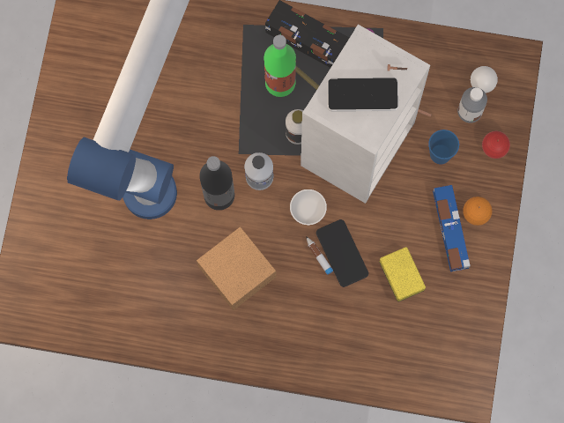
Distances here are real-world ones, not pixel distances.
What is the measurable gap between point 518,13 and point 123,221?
161.8 cm

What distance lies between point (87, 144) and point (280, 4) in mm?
901

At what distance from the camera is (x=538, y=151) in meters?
4.615

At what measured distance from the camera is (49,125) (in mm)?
3795

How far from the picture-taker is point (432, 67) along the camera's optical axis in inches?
150.65

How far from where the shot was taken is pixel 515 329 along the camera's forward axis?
4488 millimetres

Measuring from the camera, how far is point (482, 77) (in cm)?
375.1

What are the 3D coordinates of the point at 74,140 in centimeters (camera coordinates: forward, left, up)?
(378.6, 51.4, 17.6)

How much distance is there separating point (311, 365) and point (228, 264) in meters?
0.312

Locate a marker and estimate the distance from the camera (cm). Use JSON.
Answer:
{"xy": [319, 256], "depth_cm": 369.6}

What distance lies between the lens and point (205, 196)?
365.4cm

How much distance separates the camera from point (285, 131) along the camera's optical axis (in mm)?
3754

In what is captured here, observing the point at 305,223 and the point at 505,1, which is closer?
the point at 305,223

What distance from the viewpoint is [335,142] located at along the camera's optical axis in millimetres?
3405

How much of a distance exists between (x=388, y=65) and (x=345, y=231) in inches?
20.72

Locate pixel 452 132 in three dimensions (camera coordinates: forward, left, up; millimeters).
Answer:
(3695, -412, 191)

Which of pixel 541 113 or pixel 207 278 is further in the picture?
pixel 541 113
